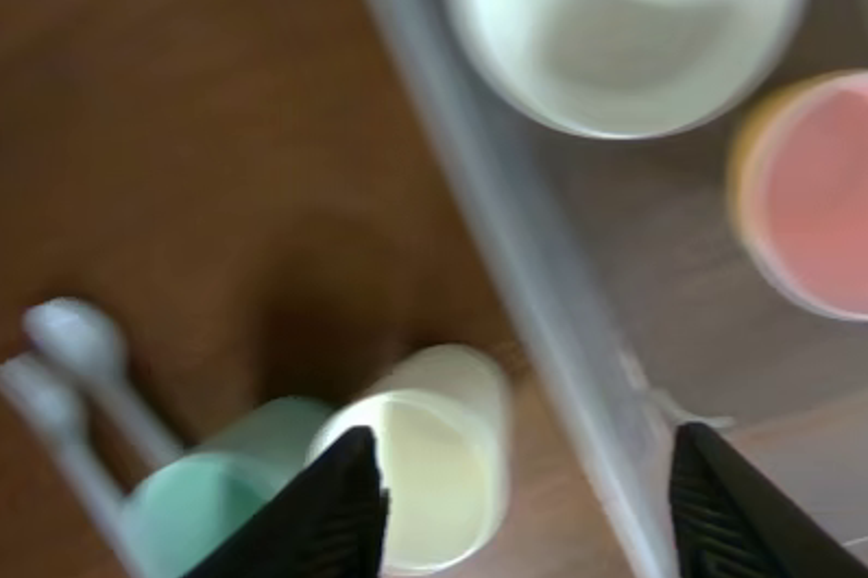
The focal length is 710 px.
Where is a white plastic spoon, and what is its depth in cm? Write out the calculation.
Position in the image: (75, 332)
Endpoints: (45, 304), (178, 442)
Apparent size = √((178 - 45)² + (442 - 304)²) = 192 px
Physical size ≈ 10.3 cm
Distance from the camera = focal length × physical size / apparent size = 710 × 10.3 / 192 = 38.1 cm
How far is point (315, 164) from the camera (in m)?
0.352
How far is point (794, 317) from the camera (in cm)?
33.4
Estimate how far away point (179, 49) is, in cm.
35.1
